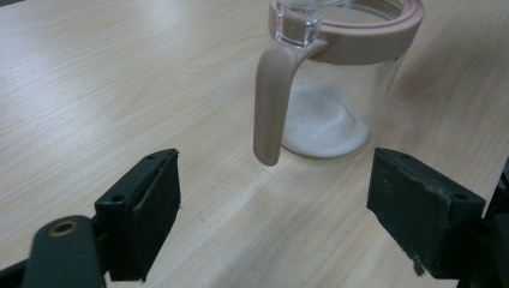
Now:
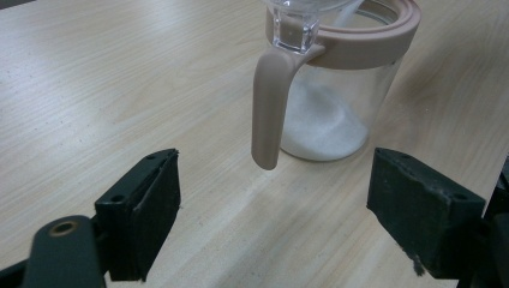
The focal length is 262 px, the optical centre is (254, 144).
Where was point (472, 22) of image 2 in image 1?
[475, 20]
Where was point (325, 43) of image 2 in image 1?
[328, 38]
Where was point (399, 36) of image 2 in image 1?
[402, 31]
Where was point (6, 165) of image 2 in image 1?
[8, 160]
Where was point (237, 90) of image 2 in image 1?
[238, 87]
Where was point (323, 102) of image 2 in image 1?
[325, 98]
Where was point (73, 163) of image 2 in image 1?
[75, 159]
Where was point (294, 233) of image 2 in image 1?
[295, 229]
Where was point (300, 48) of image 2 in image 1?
[303, 43]
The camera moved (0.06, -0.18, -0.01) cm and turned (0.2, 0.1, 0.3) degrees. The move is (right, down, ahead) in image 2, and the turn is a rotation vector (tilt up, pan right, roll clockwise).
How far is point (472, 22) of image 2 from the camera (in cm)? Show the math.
In image 1: (475, 20)
Lens distortion: small
Corrected for the turn = (475, 20) rotated by (-0.2, -0.1, -0.3) degrees = (473, 20)
Parallax in y = 20 − 22 = -2 px, too small to triangulate
Depth ≈ 32.1 cm
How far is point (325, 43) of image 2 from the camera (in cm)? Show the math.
In image 1: (328, 38)
Lens distortion: small
Corrected for the turn = (328, 38) rotated by (-0.2, -0.1, -0.3) degrees = (327, 39)
Parallax in y = 39 − 43 = -4 px, too small to triangulate
Depth ≈ 11.7 cm
